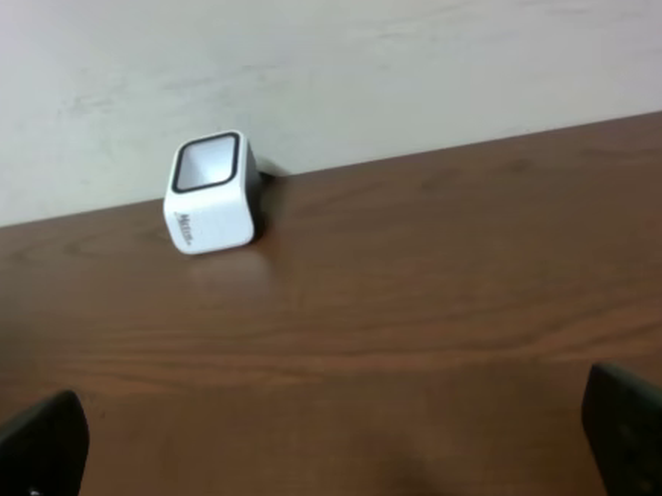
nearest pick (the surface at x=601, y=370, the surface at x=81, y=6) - the surface at x=601, y=370
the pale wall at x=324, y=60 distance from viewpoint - 53.2 cm
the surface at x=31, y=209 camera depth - 69.1 cm
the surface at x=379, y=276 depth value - 40.8 cm
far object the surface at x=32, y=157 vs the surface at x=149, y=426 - the surface at x=32, y=157
